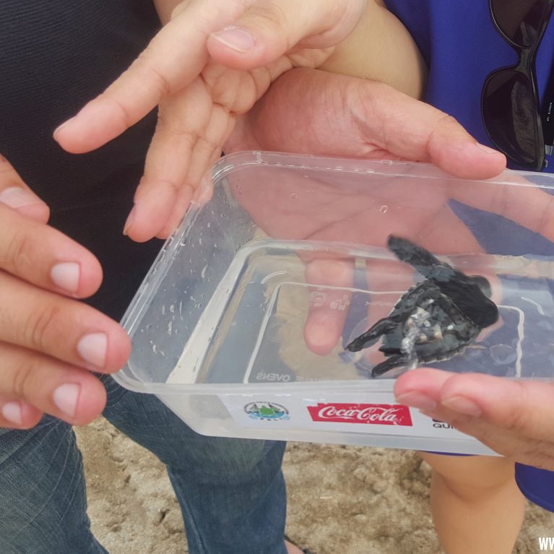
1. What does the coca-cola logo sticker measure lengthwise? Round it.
~3 centimetres
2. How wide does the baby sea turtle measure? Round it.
~5 centimetres
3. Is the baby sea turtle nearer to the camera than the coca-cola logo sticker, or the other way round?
The coca-cola logo sticker
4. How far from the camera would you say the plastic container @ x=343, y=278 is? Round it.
~35 centimetres
